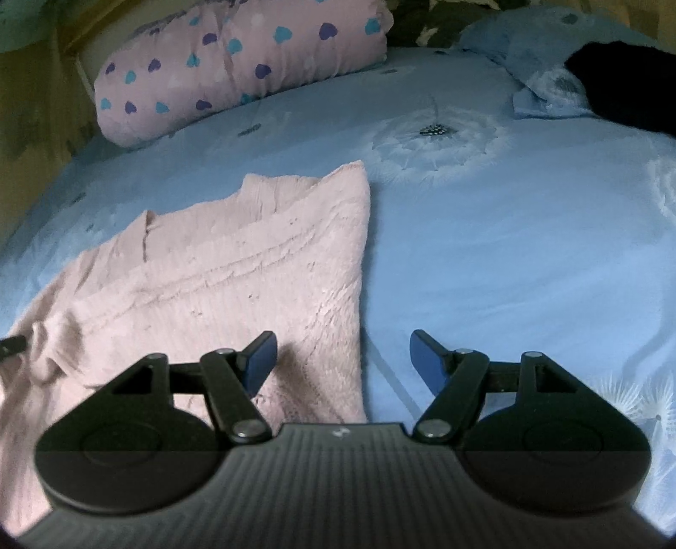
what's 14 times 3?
42
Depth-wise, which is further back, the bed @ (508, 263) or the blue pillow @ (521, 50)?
the blue pillow
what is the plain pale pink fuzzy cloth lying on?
the blue bed sheet
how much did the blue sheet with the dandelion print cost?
i can't tell its price from a photo.
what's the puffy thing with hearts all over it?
a pillow
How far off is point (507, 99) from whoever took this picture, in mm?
360 millimeters
